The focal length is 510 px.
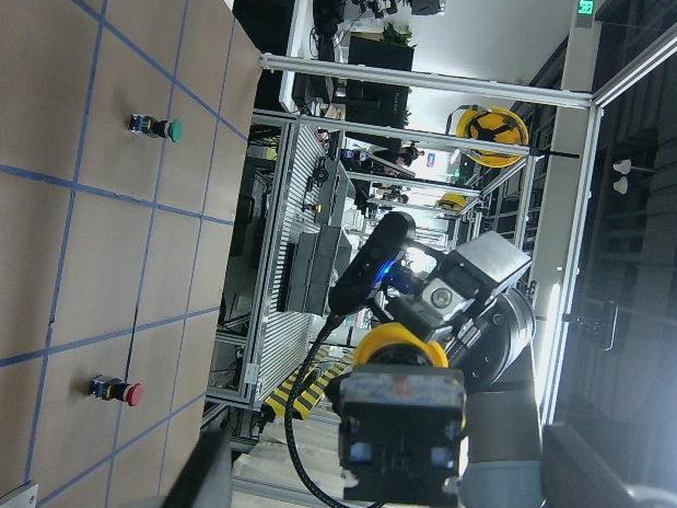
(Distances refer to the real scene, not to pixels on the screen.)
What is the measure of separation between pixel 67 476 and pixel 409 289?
0.773 meters

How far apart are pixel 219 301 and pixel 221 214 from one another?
255 millimetres

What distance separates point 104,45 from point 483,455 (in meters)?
0.733

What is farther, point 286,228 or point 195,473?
point 286,228

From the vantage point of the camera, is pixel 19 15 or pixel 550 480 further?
pixel 19 15

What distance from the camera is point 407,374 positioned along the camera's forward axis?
0.243 meters

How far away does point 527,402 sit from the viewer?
0.412 m

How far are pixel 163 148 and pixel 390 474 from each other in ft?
2.810

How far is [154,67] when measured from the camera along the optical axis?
2.896 feet

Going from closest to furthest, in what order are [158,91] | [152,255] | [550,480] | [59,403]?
1. [550,480]
2. [59,403]
3. [158,91]
4. [152,255]

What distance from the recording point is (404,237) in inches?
13.98

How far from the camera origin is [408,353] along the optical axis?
277 mm

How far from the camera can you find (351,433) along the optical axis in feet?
0.795

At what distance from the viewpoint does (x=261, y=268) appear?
2.085 metres

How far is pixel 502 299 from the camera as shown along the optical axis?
33.4 cm

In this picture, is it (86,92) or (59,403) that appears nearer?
(86,92)

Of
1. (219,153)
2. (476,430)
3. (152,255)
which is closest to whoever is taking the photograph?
(476,430)

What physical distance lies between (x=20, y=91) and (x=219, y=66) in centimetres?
59.8

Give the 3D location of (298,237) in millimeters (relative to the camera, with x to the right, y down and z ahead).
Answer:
(-189, -79, 2364)

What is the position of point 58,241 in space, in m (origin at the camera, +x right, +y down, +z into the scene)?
(-0.394, -0.018, 0.717)

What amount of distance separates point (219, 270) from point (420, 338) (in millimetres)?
1151

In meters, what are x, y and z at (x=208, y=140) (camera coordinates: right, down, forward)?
(-0.297, -0.258, 1.158)

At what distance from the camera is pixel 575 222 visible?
1.391 meters
